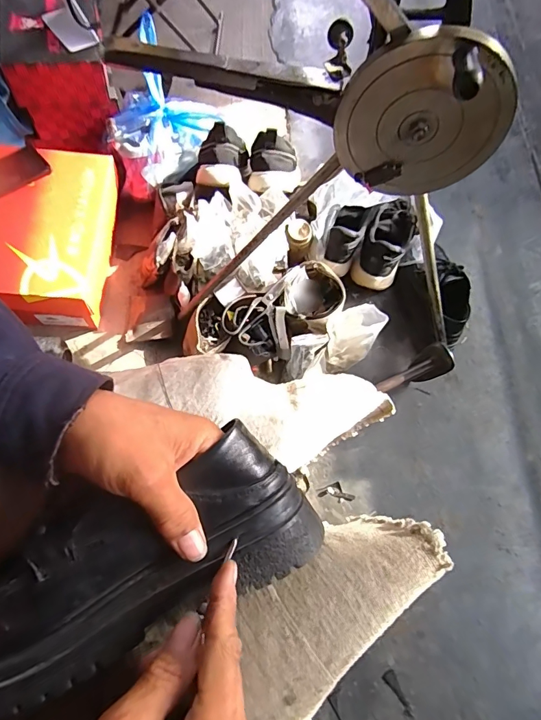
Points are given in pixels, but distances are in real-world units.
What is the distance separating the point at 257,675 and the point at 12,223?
2.449ft

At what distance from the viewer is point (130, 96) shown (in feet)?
2.559

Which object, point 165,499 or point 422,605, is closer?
point 165,499

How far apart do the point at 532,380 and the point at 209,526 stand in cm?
77.8

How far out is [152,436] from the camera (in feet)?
0.773

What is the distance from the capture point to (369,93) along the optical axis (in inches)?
16.52

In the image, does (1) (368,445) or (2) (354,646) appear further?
(1) (368,445)

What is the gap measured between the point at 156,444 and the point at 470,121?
1.404 ft

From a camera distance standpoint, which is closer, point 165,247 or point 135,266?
point 165,247

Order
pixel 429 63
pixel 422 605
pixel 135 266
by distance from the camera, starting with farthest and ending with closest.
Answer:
1. pixel 135 266
2. pixel 422 605
3. pixel 429 63

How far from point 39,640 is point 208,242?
2.045 ft

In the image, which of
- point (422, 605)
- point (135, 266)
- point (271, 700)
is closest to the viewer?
point (271, 700)

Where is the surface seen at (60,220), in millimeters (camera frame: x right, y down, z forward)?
(-357, -234, 700)

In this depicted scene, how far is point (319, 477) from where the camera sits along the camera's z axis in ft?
2.406

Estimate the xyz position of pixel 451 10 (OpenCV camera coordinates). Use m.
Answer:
(0.151, -0.294, 0.382)

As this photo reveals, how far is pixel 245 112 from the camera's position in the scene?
96.5 centimetres

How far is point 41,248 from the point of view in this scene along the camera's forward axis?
680 mm

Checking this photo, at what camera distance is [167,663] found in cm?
21.0

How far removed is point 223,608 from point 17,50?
87.4cm

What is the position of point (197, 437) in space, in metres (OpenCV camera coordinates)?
(-0.046, 0.049, 0.257)

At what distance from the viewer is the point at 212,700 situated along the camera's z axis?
190 millimetres

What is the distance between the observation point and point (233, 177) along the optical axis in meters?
0.746

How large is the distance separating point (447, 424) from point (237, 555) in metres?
0.630
